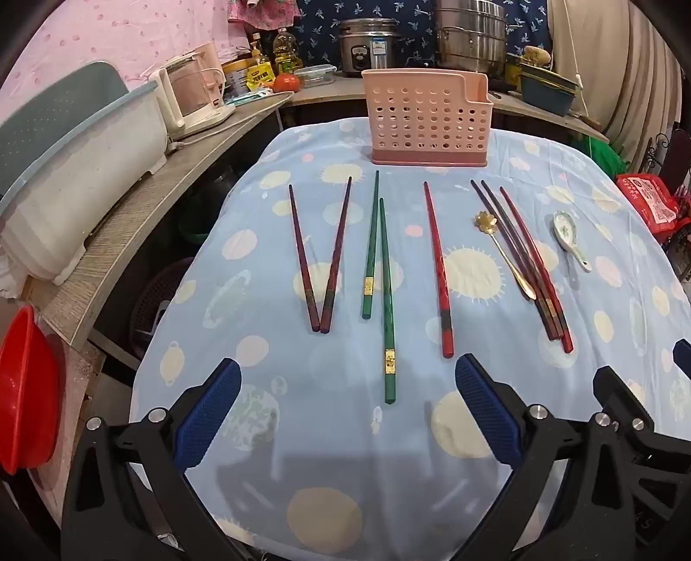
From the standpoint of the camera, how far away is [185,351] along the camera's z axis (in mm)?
212

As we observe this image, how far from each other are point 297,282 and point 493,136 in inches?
17.89

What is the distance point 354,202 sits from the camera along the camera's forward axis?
12.62 inches

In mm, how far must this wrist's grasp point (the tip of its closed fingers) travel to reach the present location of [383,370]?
69

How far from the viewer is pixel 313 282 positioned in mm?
249

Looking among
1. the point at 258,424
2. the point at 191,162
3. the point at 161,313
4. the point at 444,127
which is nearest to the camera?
the point at 258,424

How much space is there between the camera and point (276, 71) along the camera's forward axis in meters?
0.822

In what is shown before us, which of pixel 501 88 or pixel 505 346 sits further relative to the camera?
pixel 501 88

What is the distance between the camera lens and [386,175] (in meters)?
0.354

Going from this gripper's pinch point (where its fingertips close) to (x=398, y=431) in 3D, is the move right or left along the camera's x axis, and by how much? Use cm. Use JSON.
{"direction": "right", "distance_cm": 3.6}

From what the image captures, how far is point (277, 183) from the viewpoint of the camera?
0.381 metres

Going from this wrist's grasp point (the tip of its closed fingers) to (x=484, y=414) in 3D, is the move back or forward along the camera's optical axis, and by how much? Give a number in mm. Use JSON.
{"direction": "back", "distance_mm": 50}

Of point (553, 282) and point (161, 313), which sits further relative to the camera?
point (161, 313)

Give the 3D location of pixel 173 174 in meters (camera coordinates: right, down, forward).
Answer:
(-0.290, -0.179, 0.354)

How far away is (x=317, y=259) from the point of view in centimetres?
26.6

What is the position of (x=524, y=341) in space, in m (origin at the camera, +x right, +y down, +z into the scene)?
(0.147, 0.051, 0.180)

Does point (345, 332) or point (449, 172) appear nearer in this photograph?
point (345, 332)

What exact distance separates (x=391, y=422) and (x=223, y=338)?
0.158 meters

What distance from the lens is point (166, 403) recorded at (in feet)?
0.587

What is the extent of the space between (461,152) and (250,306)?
1.169 feet

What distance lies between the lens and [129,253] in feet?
0.813

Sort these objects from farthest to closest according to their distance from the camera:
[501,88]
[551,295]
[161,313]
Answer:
1. [501,88]
2. [161,313]
3. [551,295]

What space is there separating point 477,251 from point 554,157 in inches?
13.64

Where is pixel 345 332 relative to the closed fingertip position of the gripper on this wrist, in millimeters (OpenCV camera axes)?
(0, 7, 80)

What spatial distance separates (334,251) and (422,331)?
0.120m

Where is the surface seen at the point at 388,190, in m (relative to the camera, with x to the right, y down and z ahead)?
(0.055, -0.117, 0.330)

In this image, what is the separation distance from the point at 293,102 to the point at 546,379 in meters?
0.843
